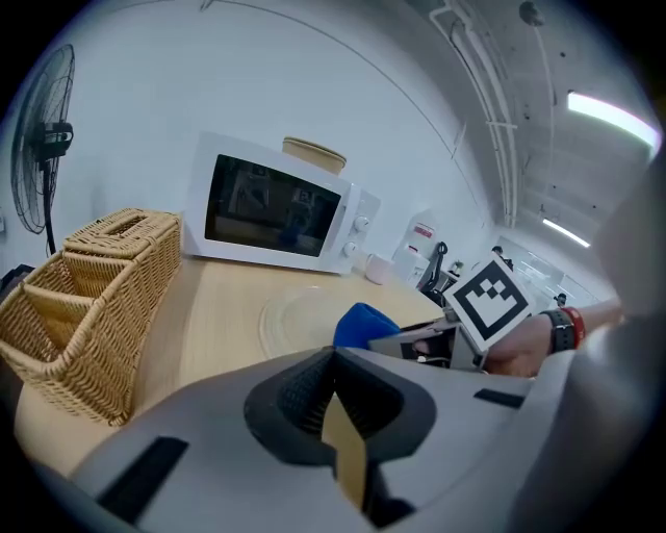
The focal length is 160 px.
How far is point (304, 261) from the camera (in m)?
0.405
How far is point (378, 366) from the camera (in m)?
0.077
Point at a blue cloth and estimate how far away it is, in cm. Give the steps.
Location: (361, 325)
Opposite edges: (337, 324), (398, 328)
Size in the image = sqrt((398 - 337)^2 + (328 - 324)^2) = 61 px
Real size ≈ 8.7 cm
Depth = focal length * real size / size in the image = 160 * 8.7 / 61 = 22.8 cm
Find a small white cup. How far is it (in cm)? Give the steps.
Location: (378, 267)
Opposite edges: (366, 265), (389, 273)
Size in the image = sqrt((389 - 366)^2 + (273 - 265)^2) = 24 px
Real size ≈ 9.0 cm
Depth = focal length * real size / size in the image = 160 * 9.0 / 24 = 60.0 cm
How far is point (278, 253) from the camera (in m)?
0.363
